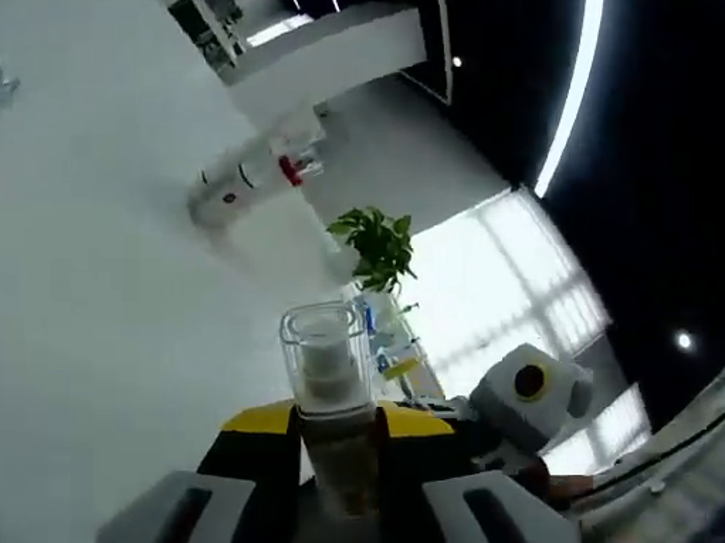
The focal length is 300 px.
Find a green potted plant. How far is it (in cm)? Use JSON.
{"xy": [379, 237], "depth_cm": 114.5}
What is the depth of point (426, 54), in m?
2.483
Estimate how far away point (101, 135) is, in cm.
20.0
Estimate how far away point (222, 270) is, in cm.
34.1
